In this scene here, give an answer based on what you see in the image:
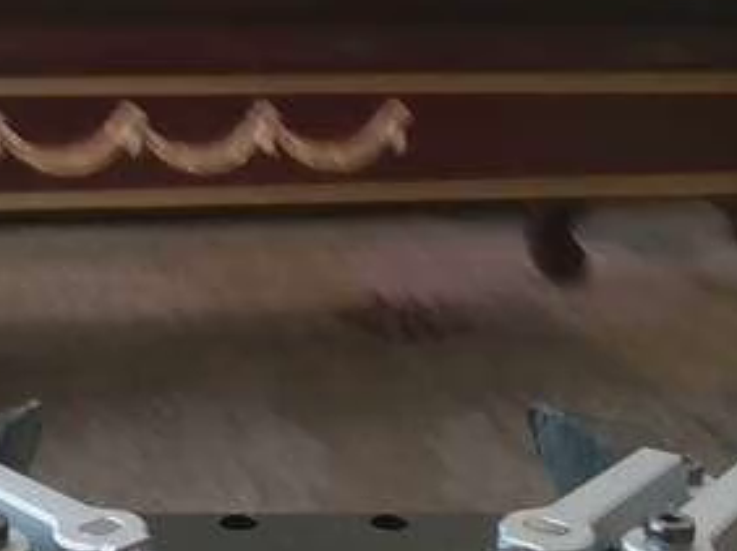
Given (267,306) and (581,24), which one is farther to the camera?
(267,306)

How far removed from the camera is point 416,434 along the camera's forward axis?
1154 mm

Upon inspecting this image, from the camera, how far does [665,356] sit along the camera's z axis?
4.724 feet

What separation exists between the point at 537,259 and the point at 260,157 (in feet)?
3.326

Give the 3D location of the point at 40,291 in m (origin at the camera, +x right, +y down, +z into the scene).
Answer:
(-0.515, 0.026, 1.567)

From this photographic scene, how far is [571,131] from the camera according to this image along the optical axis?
90.4 cm

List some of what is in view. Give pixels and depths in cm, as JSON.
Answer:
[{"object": "gold ornament", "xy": [116, 134], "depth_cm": 79.1}]

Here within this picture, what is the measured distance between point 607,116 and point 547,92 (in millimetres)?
62

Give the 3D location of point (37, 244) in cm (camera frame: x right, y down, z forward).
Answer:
(-60.9, -5.7, 183.3)

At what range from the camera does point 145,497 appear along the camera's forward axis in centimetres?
98.2

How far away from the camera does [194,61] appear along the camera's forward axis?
789 millimetres

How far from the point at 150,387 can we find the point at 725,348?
0.784 meters

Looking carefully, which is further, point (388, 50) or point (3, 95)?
point (388, 50)

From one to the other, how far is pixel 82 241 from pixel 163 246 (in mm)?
158

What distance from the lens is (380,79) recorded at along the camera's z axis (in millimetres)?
838

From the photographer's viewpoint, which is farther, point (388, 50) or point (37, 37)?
point (388, 50)

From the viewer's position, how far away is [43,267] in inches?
66.59

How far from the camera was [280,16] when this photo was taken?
2.601 ft
